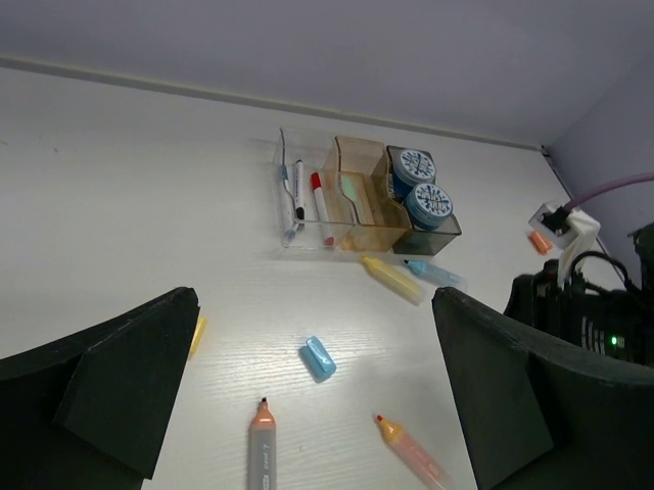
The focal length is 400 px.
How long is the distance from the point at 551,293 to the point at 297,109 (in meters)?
0.51

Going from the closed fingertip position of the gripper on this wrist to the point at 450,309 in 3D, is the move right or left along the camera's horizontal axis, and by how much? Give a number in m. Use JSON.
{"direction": "right", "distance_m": 0.046}

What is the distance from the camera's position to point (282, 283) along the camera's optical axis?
487 mm

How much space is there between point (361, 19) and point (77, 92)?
41.8 centimetres

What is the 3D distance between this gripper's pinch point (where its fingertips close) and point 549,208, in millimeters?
285

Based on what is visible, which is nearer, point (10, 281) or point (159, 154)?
point (10, 281)

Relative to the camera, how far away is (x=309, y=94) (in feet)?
2.30

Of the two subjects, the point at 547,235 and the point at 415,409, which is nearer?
the point at 547,235

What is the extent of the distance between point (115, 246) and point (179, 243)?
6.6cm

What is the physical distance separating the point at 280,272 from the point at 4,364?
1.369 feet

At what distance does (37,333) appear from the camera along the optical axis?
1.193ft

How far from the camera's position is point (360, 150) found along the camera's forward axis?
599mm

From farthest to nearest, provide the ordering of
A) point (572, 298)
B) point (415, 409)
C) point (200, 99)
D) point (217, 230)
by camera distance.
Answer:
point (200, 99), point (217, 230), point (415, 409), point (572, 298)

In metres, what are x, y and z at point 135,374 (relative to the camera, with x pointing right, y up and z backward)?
(-0.051, -0.033, -0.105)

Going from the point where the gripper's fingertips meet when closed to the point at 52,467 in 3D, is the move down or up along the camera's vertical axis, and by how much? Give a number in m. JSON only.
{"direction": "down", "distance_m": 0.025}

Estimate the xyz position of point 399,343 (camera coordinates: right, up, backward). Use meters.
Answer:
(0.087, -0.116, -0.499)

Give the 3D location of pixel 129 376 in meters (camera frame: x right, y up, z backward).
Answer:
(-0.052, -0.032, -0.102)

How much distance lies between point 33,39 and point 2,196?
0.847 feet

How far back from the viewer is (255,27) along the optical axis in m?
0.58

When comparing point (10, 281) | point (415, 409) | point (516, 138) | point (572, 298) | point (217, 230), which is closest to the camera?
point (572, 298)

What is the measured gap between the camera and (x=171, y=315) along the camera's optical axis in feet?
0.42

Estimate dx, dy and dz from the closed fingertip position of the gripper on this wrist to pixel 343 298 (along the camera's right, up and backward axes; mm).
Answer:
(24, -44, -356)

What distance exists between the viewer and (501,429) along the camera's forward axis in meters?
0.09

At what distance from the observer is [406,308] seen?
1.750ft

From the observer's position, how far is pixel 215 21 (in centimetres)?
56.2

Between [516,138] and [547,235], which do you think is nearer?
[547,235]

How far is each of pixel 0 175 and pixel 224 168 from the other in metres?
0.25
